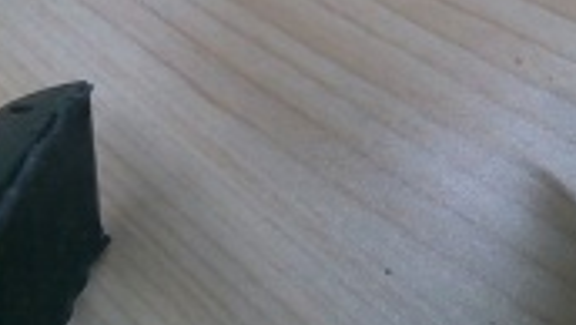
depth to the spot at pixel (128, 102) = 11.5 centimetres
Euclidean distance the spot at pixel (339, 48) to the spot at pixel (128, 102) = 3.5 centimetres
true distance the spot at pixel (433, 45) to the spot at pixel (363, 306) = 4.4 centimetres
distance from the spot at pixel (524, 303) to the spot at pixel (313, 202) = 3.2 centimetres
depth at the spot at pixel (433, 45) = 11.9 centimetres
